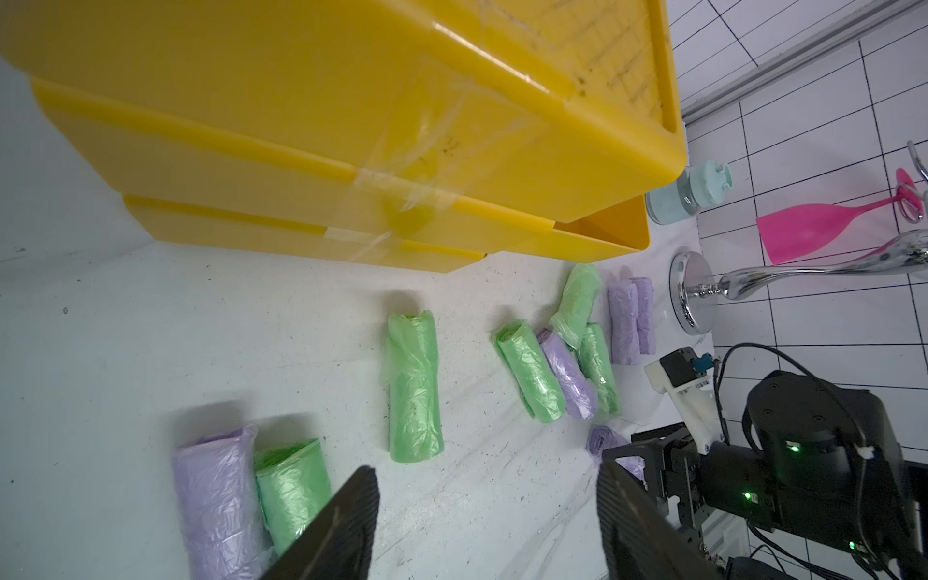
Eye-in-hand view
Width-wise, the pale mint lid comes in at 6.6 centimeters.
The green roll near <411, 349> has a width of 3.7 centimeters.
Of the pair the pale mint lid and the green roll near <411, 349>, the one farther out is the pale mint lid.
